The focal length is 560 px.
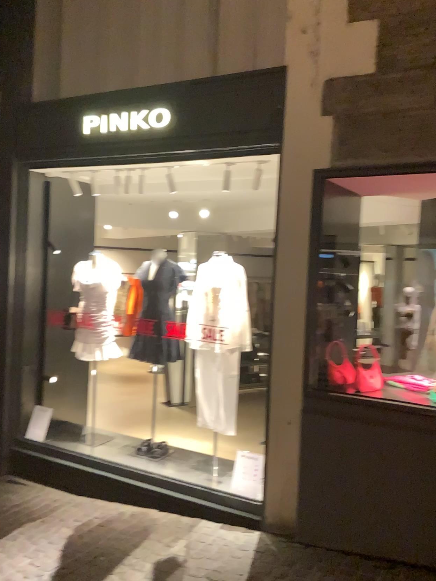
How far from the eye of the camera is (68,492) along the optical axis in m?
4.54

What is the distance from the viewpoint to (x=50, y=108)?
15.1 feet

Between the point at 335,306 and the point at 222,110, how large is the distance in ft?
5.17

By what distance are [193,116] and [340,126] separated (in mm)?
1090

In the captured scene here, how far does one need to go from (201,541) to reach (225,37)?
3.60 m

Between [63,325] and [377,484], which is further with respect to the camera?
[63,325]

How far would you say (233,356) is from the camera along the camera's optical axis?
4.51 meters

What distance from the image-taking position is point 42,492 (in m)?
4.55

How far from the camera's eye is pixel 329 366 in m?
3.70

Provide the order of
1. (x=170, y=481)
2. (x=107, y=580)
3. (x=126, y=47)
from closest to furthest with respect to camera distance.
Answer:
(x=107, y=580)
(x=170, y=481)
(x=126, y=47)

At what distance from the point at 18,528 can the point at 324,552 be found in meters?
2.08

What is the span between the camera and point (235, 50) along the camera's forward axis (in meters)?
4.17

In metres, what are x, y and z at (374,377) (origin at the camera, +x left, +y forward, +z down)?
(-1.00, 3.62, 0.56)

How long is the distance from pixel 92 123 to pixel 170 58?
2.73 feet

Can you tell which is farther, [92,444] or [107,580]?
[92,444]

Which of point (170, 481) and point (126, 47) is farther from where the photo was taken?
point (126, 47)

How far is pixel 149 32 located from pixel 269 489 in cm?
366

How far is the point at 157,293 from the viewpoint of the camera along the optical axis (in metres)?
4.72

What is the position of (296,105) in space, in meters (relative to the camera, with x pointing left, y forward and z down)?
(-0.51, 3.62, -1.21)

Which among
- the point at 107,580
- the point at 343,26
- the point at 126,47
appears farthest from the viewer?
the point at 126,47

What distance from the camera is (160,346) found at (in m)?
4.69

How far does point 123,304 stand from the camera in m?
4.76

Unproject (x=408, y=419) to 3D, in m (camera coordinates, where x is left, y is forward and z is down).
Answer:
(-1.10, 3.29, 0.75)
